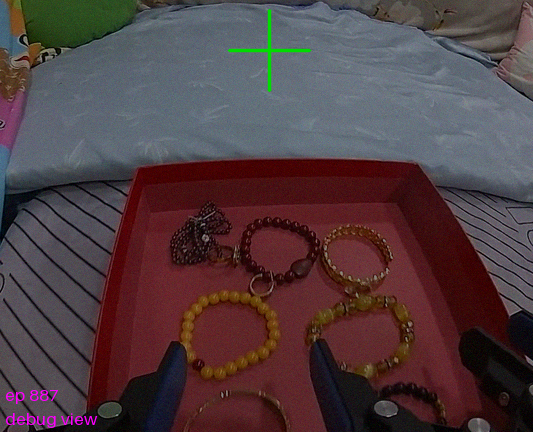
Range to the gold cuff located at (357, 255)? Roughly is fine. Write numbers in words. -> Ten inches.
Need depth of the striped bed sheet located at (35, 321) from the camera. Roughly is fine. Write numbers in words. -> Seven inches.
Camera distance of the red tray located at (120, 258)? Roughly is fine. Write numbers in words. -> Seven inches.
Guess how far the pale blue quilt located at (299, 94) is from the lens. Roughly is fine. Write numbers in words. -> Fifteen inches.
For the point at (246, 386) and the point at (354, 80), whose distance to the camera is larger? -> The point at (354, 80).
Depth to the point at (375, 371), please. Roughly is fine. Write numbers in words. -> Seven inches.
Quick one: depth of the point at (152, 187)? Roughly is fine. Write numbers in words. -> Ten inches.
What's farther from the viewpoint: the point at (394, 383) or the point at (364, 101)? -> The point at (364, 101).
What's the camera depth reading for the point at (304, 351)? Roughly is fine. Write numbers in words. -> Seven inches.
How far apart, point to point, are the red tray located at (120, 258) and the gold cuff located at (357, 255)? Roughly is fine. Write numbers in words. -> Seven inches.
